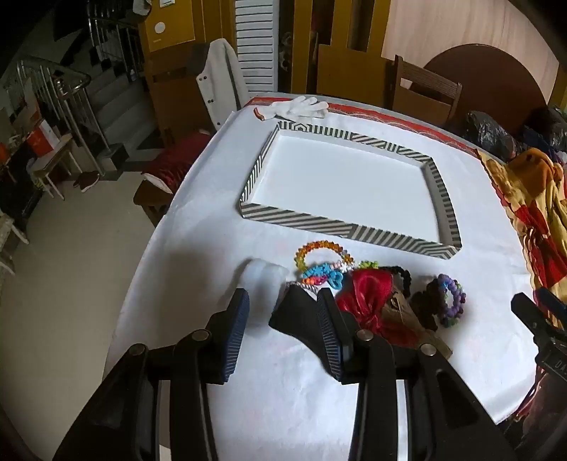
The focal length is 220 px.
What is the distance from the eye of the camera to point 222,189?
1.085 feet

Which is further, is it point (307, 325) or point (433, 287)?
point (433, 287)

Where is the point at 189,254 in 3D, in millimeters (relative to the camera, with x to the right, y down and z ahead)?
(-126, 22, 270)

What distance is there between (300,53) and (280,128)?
2.503ft

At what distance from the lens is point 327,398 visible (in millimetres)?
182

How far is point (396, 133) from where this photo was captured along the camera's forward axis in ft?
1.513

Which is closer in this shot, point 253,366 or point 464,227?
point 253,366

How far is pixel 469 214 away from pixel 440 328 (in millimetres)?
270

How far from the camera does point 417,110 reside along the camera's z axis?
2.481 ft

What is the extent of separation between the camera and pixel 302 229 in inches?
11.53

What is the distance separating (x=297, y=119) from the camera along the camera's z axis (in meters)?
0.452

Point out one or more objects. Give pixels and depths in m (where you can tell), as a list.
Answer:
- purple beaded bracelet (451, 299)
- white glove (300, 106): 0.483 m
- shiny red fabric pouch (365, 301): 0.223 m

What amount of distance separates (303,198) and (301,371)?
0.236 metres

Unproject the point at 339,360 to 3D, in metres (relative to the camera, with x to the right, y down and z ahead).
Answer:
(0.020, 0.046, 0.070)

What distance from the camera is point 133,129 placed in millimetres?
1682

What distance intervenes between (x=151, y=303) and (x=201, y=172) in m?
0.237

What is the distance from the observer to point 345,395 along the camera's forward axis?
18.3 cm
